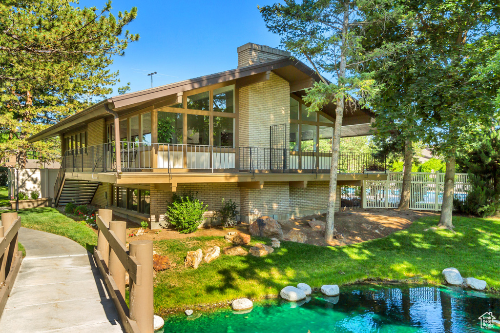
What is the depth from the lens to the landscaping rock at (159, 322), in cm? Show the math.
Edge pixels: (156, 315), (156, 330)
Actual size parallel to the image plane: about 33.3 cm
Size in the image = 330 - 315 = 15 px
Focal length: about 320 px
Distance from the camera = focal length * actual size / size in the image = 320 * 33.3 / 15 = 710.4 cm
